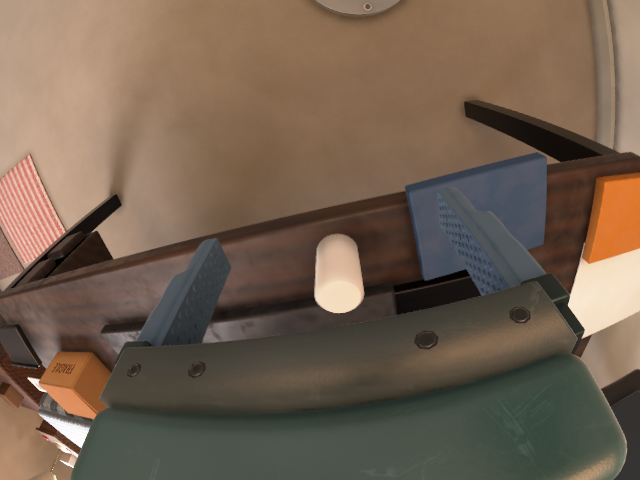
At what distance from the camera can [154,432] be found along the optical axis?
0.160 feet

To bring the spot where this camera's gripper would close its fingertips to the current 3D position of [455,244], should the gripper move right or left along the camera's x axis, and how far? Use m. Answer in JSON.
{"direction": "right", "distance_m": 0.054}

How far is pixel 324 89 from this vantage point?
975 mm

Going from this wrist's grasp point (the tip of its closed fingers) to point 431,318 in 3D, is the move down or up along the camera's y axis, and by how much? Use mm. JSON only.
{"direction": "down", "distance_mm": 21}

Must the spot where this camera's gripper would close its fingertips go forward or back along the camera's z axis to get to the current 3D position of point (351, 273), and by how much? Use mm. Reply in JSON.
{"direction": "forward", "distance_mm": 190}

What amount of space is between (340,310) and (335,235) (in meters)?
0.10

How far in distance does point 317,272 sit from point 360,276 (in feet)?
0.17

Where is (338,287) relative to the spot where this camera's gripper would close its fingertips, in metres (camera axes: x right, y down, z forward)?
(0.016, 0.056, 0.184)

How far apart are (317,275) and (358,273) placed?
4.7 centimetres

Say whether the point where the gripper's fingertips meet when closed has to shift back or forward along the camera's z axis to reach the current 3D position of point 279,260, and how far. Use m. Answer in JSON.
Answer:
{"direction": "forward", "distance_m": 0.283}

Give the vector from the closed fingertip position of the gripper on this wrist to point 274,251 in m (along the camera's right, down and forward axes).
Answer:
(-0.066, 0.020, 0.275)

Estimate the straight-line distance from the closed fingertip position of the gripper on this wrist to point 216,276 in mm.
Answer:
59

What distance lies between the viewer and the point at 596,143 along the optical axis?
0.43 m

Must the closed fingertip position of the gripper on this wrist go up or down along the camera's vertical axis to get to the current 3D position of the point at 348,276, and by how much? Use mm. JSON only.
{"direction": "down", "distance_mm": 44}

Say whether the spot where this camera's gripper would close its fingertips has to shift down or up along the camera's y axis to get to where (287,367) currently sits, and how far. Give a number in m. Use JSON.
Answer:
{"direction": "down", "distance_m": 0.030}

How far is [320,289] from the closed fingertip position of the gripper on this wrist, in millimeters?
196

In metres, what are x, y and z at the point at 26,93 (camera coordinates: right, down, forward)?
(-1.389, -0.693, 0.894)

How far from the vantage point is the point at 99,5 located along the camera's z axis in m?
0.75

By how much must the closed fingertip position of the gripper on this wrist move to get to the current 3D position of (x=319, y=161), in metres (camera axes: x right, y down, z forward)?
(-0.005, -0.280, 0.957)

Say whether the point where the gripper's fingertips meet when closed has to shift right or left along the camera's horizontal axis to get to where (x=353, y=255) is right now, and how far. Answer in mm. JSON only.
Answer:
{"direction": "right", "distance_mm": 37}
